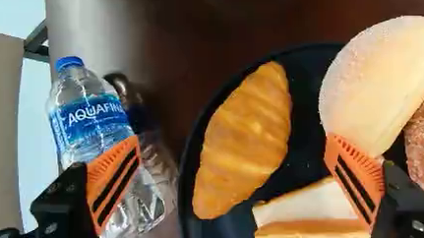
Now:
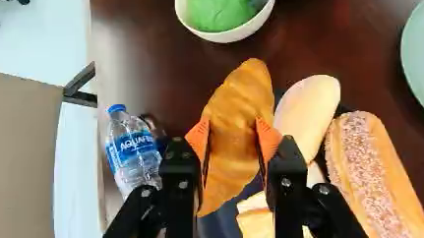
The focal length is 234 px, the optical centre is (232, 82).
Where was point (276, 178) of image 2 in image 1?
on the gripper
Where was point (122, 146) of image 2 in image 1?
[71, 117]
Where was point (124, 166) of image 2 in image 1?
[75, 148]
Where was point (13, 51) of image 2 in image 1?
out of view
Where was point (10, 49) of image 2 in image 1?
out of view
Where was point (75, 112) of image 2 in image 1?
hidden
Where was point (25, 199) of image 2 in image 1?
out of view
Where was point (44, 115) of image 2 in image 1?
out of view
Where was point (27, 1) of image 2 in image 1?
out of view
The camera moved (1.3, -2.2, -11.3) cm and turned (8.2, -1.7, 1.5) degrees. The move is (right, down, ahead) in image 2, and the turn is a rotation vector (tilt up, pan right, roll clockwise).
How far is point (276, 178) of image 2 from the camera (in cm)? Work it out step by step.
Same point in image 1: it moves with the camera, so can't triangulate
Estimated depth ≈ 12.7 cm
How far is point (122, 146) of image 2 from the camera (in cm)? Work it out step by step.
Same point in image 1: (71, 117)
Lens distortion: small
Without the rotation = (71, 117) rotated by (-8.2, 1.7, -1.5) degrees = (77, 155)
Shift in x = 77 − 122 = -45 px
Pixels from centre = 77 − 232 = -155 px
Depth = (focal length × move right − pixels from centre × move ahead) / shift = (234 × 1.3 − (-155) × (-11.3)) / (-45) = (304.2 − 1751.5) / (-45) = -1447.3 / (-45) = 32.2 cm
